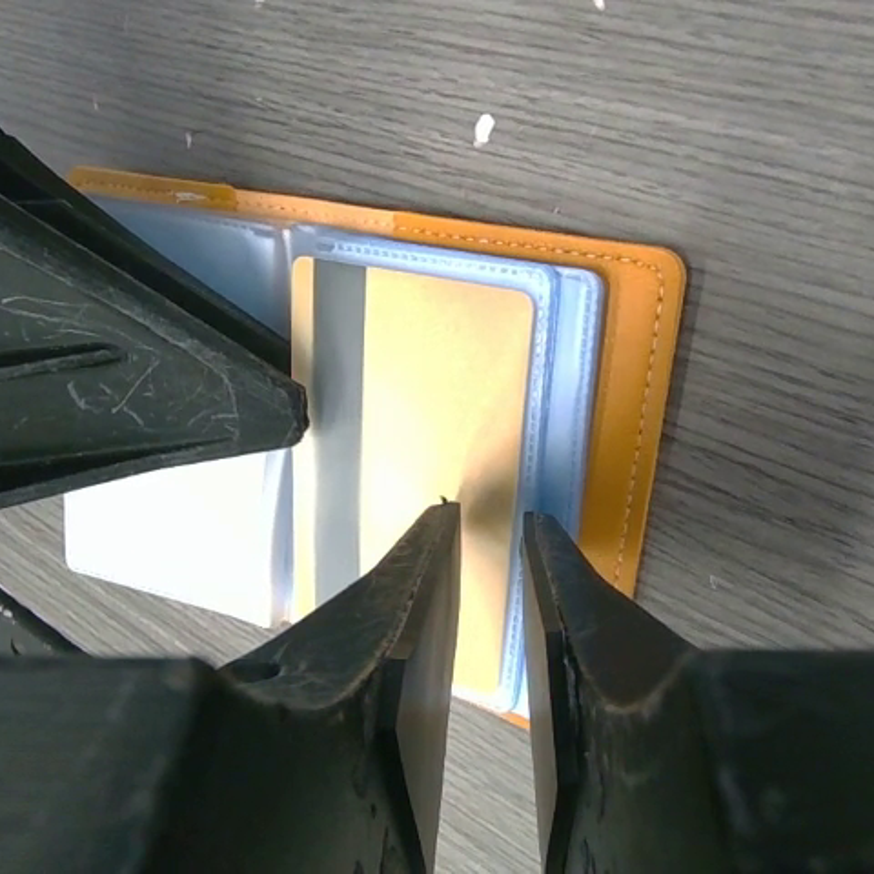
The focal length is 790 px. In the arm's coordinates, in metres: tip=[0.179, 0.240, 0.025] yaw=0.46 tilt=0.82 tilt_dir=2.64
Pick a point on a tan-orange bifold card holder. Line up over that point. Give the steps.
Tan-orange bifold card holder: at (641, 272)
Going straight down, the gripper lands at: (498, 520)
Offset right in the image ~ 0.026 m
Offset up in the image ~ 0.047 m
Image right, in the arm's axes = (cos(yaw), sin(yaw)) = (cos(0.46), sin(0.46)) = (0.896, 0.444)
Image up, in the arm's axes = (-sin(yaw), cos(yaw)) = (-0.444, 0.896)
Move = offset right * image right + offset up * image up = 0.026 * (0.896, 0.444) + 0.047 * (-0.444, 0.896) = (0.002, 0.054) m
Goal = tip + move = (0.179, 0.240) + (0.002, 0.054) = (0.181, 0.294) m
Distance to move = sqrt(0.002**2 + 0.054**2) = 0.054 m
Lined up already (within 0.02 m)? 0.054 >= 0.02, so no
